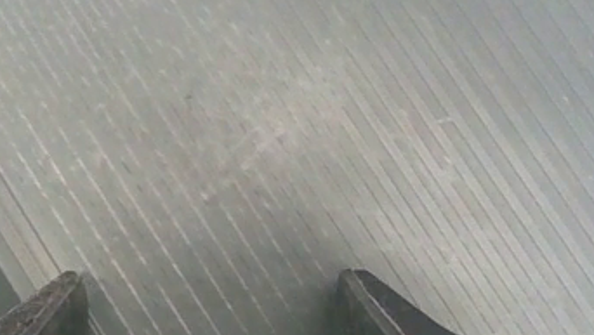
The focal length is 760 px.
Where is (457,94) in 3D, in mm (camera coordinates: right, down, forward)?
(32, -15, 158)

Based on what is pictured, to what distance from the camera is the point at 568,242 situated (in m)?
0.156

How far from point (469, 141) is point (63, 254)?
0.282 ft

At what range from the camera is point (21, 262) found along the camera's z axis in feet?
0.490

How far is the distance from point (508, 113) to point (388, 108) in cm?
2.4

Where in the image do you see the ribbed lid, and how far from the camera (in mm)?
(388,59), 159 mm

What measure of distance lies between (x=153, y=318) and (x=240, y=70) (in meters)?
0.054

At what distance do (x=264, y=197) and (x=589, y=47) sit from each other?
74 millimetres

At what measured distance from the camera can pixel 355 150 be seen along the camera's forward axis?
0.156 m

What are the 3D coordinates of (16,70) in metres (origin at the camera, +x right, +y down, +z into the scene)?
(-0.059, -0.020, 0.154)

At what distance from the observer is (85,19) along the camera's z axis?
15.8cm

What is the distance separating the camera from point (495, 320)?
0.501ft

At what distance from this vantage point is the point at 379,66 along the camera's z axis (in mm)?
158

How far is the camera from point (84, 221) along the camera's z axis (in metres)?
0.152

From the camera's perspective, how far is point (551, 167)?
0.158 metres
